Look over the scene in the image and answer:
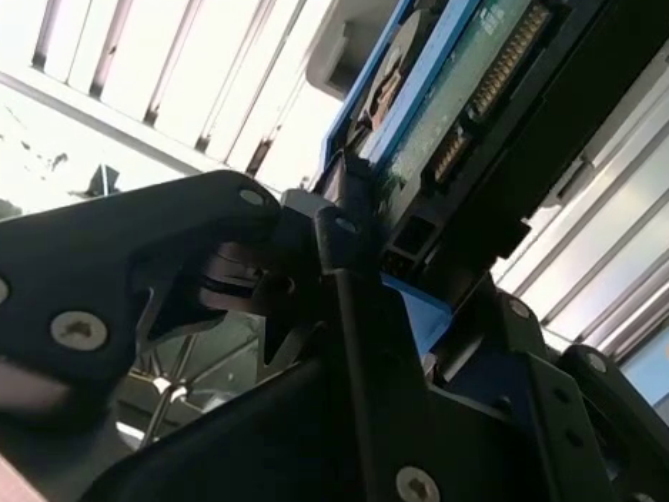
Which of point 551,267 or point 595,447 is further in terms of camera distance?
point 551,267

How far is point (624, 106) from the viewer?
100 mm

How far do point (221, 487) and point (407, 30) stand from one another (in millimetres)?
152

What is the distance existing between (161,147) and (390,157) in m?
0.315

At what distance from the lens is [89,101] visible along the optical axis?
1.335 ft

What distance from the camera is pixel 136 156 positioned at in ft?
1.398

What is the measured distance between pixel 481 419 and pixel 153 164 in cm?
38.5

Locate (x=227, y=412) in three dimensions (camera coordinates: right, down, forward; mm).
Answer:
(-13, 20, 72)

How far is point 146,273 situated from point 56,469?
0.034 meters

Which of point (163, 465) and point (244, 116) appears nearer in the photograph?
point (163, 465)

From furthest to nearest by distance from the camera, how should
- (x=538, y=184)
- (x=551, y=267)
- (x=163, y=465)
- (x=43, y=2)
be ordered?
(x=551, y=267), (x=43, y=2), (x=538, y=184), (x=163, y=465)

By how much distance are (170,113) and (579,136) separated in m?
0.355

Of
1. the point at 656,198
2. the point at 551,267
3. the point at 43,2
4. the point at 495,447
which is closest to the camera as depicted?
the point at 495,447

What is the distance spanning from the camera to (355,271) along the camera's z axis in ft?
0.337

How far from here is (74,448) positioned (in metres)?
0.066

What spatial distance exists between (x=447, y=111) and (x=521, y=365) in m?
0.055

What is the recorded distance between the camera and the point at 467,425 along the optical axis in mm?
87

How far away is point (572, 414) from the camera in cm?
9.1

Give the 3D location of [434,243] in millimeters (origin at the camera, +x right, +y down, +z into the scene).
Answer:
(21, -2, 119)

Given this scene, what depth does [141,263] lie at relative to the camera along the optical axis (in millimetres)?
87

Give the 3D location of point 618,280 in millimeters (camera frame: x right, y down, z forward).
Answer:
(235, 24, 456)

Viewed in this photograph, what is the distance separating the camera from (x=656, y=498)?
9.4 centimetres

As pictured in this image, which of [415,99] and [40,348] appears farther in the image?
[415,99]
